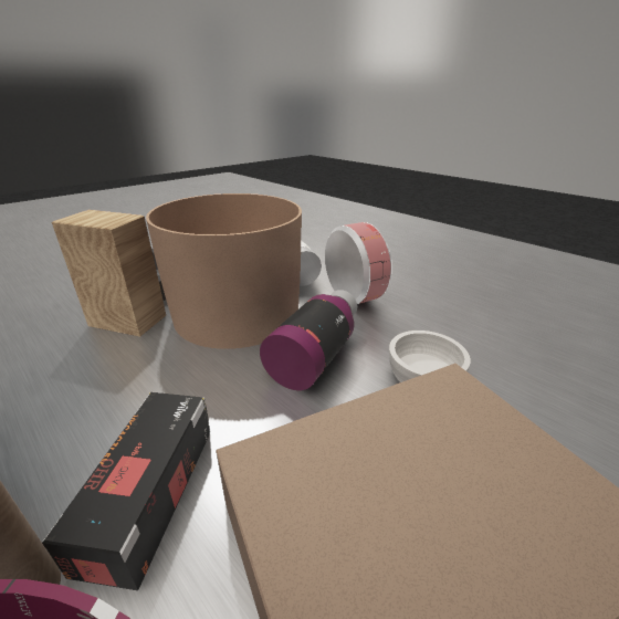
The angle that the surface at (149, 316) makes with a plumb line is 0 deg.
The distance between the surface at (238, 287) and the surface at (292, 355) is 0.076m.
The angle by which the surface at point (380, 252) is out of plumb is 36 deg.
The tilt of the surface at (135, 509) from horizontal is 1 deg.
